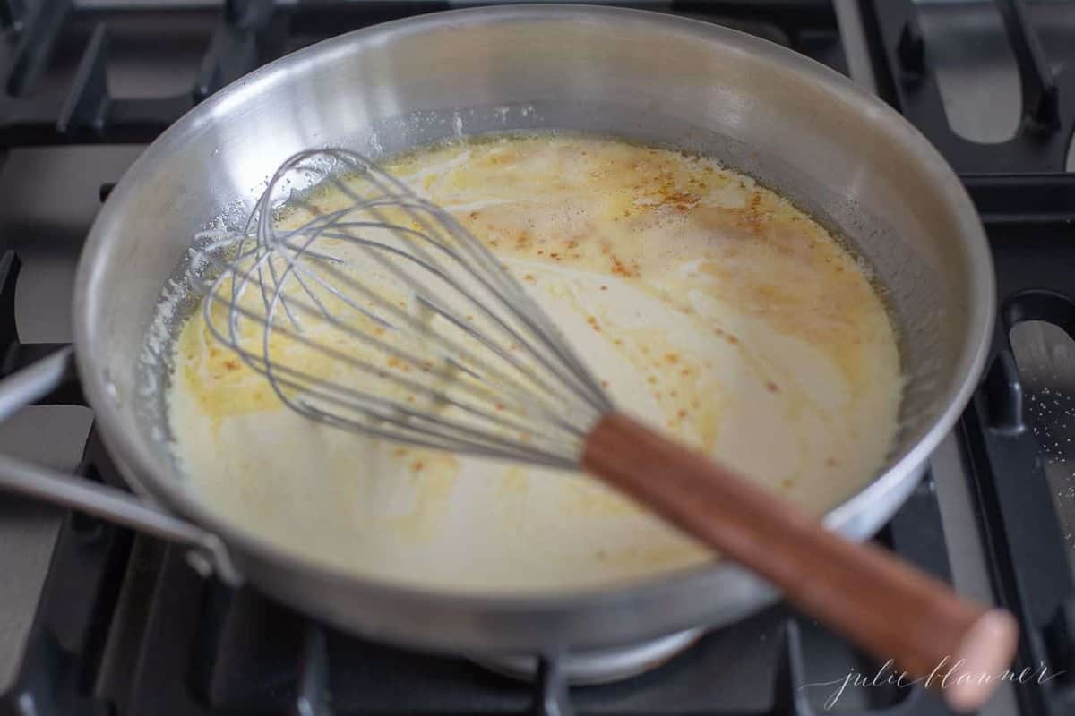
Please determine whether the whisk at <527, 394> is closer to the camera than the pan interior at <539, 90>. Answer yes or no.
yes
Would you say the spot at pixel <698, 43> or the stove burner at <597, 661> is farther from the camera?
the spot at pixel <698, 43>
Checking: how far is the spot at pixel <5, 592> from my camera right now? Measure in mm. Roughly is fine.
about 535mm
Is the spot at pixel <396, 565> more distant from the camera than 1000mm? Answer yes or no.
no
